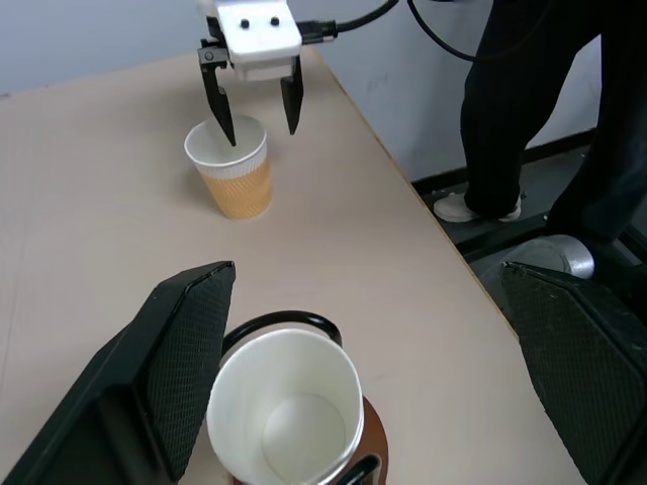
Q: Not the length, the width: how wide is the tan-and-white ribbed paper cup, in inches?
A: 2.4
